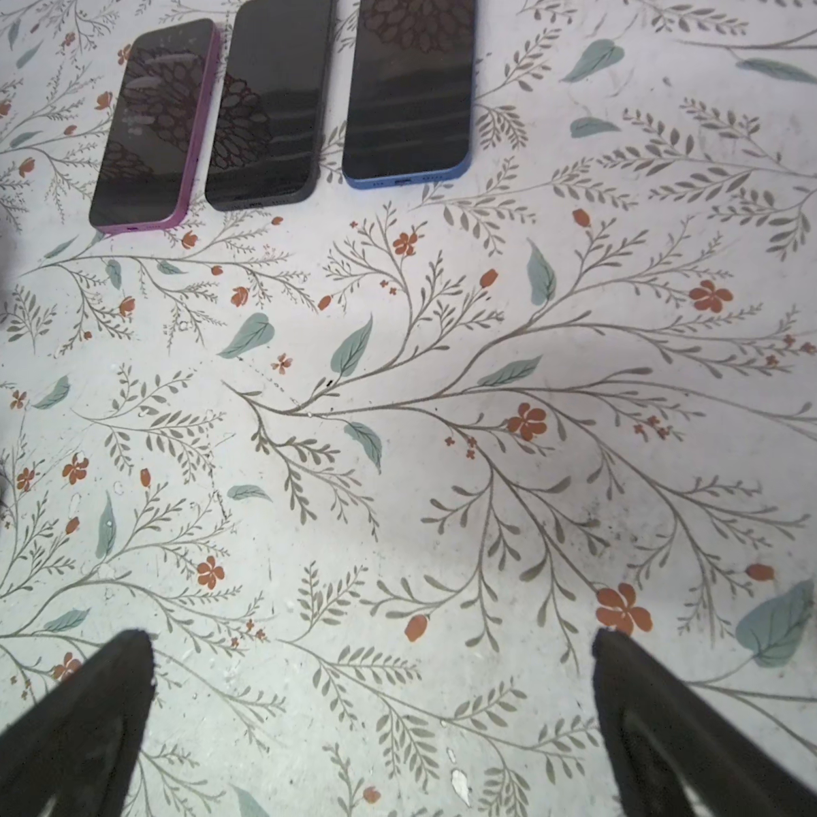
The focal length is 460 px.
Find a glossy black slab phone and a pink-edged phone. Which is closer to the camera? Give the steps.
Glossy black slab phone: at (412, 69), depth: about 25.6 cm
Pink-edged phone: at (163, 103), depth: about 30.3 cm
Comparison: 25.6 < 30.3
Closer: glossy black slab phone
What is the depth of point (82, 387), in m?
0.271
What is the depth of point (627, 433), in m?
0.189
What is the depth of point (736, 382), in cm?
18.3
